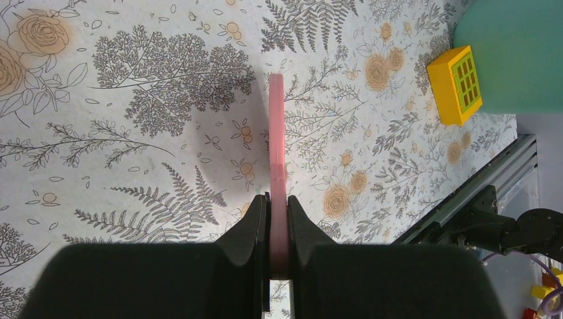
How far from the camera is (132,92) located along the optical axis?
0.23 meters

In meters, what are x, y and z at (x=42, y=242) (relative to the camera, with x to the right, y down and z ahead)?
(-0.176, 0.058, 0.207)

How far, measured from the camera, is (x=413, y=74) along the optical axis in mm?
402

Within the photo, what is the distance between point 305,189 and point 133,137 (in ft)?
0.59

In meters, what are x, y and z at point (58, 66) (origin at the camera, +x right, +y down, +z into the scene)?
(-0.161, -0.068, 0.202)

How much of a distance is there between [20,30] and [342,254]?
261mm

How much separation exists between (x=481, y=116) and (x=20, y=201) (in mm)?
633

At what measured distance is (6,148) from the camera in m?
0.19

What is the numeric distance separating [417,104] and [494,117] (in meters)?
0.23

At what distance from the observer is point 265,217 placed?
0.349 ft

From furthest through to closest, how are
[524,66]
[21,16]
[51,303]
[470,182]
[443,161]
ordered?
[470,182]
[443,161]
[524,66]
[21,16]
[51,303]

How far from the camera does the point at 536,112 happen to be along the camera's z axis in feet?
1.39

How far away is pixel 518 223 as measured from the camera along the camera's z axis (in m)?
0.43

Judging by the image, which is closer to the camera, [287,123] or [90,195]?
[90,195]

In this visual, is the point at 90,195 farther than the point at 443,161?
No

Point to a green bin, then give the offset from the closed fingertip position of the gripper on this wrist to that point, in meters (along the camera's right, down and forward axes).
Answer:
(518, 53), offset (0.319, -0.166, 0.231)

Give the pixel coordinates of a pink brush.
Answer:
(277, 146)

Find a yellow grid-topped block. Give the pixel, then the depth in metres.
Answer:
(457, 83), 0.401 metres

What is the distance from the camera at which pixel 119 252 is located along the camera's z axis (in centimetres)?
3.4

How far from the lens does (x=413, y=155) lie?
41.9cm
